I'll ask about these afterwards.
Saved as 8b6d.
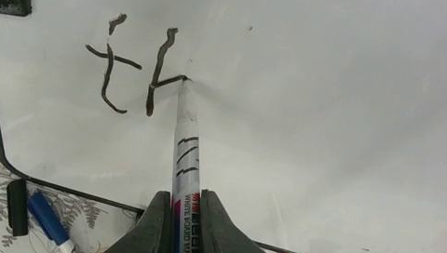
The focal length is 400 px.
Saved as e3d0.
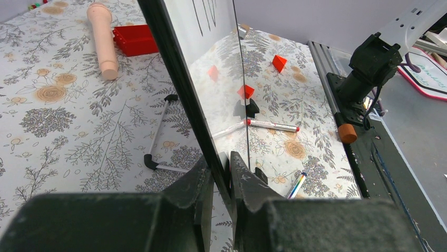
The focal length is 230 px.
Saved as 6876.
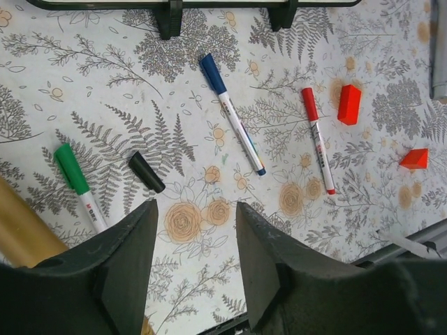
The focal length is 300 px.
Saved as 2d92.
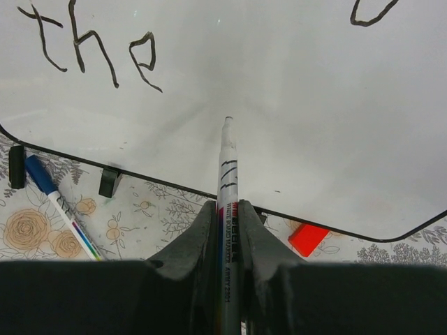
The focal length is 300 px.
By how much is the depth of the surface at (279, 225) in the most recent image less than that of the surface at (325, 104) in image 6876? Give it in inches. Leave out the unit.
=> 3.0
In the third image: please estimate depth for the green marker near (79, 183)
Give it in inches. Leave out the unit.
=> 9.1
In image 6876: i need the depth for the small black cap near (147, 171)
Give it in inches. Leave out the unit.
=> 10.3
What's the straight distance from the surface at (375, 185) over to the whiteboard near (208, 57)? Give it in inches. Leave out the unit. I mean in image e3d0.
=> 16.4
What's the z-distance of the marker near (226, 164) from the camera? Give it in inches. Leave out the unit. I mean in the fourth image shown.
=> 6.1
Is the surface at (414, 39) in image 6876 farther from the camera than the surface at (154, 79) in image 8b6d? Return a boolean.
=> True
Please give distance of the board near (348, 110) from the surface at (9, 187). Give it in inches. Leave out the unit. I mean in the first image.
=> 9.4
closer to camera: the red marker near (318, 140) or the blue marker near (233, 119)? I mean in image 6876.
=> blue marker
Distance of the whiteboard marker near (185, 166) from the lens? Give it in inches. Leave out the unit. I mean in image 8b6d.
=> 5.4
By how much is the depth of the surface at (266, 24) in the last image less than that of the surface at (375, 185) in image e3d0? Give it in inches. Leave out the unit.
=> 8.8
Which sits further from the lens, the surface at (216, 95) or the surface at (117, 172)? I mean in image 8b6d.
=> surface at (117, 172)
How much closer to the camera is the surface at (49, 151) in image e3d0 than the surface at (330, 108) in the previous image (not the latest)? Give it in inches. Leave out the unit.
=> 5.2
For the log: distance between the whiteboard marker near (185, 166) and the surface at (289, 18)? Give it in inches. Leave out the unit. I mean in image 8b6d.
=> 2.7
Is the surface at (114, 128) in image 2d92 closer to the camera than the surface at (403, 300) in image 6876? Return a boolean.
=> False
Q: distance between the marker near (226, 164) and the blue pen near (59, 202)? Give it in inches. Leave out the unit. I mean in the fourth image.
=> 8.5
